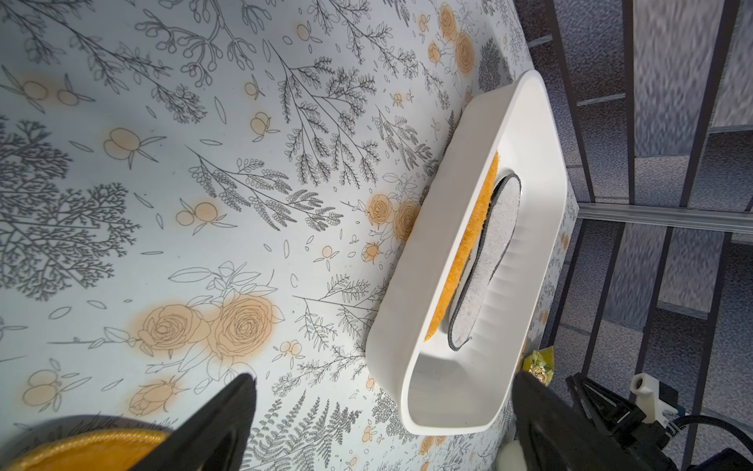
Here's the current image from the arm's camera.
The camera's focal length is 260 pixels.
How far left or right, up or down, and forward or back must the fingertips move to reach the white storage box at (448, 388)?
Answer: Right 89 mm, then down 234 mm, then forward 160 mm.
